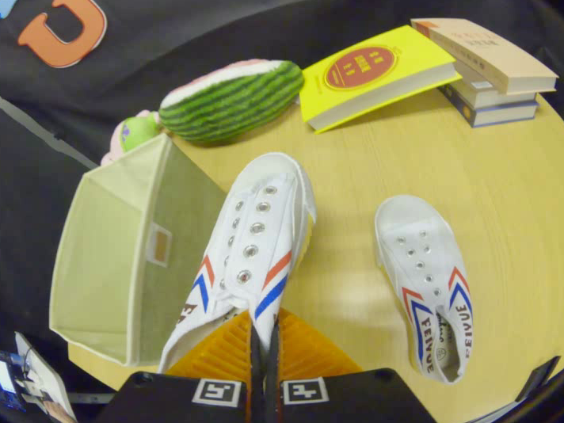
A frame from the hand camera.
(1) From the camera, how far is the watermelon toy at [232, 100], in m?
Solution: 0.373 m
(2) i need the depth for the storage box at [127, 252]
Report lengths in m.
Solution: 0.359 m
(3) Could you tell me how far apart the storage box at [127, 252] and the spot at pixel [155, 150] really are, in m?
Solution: 0.209 m
